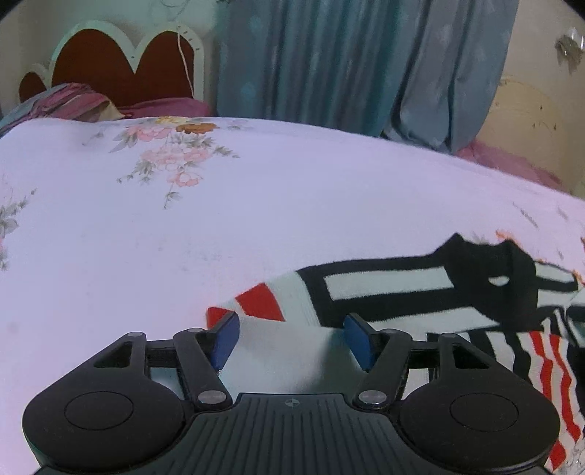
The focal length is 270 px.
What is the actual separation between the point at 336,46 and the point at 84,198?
1314 millimetres

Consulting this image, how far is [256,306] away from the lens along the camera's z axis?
16.3 cm

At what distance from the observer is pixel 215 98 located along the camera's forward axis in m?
1.219

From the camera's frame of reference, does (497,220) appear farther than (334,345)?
Yes

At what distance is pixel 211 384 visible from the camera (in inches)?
2.64

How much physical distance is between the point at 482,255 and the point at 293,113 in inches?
50.04

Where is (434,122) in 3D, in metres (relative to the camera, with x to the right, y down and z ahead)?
(0.762, -0.699, 1.206)

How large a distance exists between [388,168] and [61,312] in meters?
0.370

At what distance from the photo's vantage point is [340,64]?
1.088 meters

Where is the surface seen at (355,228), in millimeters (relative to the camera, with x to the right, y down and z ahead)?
(55, -21, 233)

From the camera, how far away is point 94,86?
1.011 m

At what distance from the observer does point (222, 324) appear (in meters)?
0.116

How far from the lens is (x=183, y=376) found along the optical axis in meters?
0.071

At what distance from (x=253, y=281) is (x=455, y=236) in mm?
199

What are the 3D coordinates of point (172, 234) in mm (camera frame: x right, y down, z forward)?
(-93, -14, 199)

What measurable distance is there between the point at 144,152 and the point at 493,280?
0.396m

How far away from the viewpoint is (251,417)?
5.5 cm

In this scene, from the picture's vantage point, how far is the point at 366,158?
33.5cm

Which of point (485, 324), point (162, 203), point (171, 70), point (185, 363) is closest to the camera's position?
point (185, 363)

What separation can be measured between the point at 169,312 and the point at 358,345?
11.3 cm

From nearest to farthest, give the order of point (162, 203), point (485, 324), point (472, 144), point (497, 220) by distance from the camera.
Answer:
point (485, 324) < point (162, 203) < point (497, 220) < point (472, 144)

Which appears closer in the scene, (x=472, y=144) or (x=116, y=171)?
(x=116, y=171)

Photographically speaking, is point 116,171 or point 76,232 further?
point 116,171
